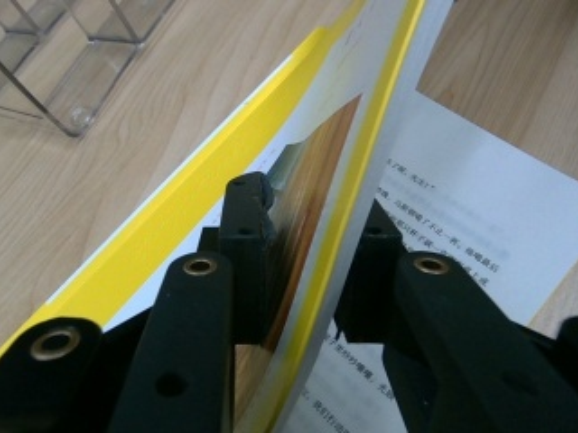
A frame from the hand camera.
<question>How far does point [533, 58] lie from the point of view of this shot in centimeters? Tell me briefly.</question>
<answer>Maybe 19.8 cm.</answer>
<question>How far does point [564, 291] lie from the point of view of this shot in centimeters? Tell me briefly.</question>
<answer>Maybe 14.8 cm.</answer>
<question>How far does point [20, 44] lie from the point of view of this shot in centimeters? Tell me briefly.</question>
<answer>Maybe 29.2 cm.</answer>
